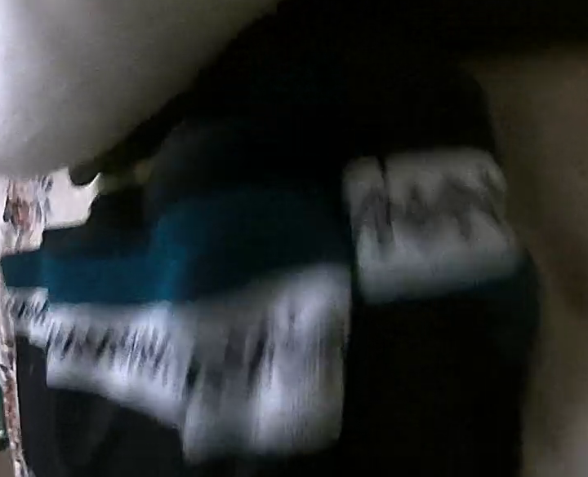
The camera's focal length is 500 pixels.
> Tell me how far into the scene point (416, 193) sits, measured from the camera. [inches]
3.8 in.
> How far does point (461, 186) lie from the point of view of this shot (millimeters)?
95 mm.
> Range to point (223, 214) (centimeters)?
9.9 cm.
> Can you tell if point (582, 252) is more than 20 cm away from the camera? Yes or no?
No.
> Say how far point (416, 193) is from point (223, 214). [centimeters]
3.8 cm.
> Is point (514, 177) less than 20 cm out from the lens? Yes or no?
Yes.
